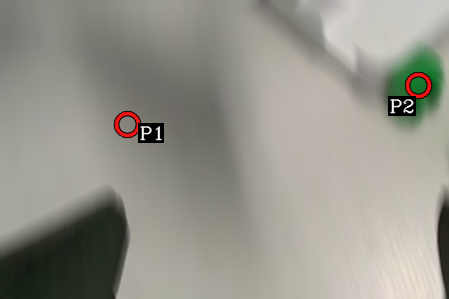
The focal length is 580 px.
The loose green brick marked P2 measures 4.3 centimetres across.
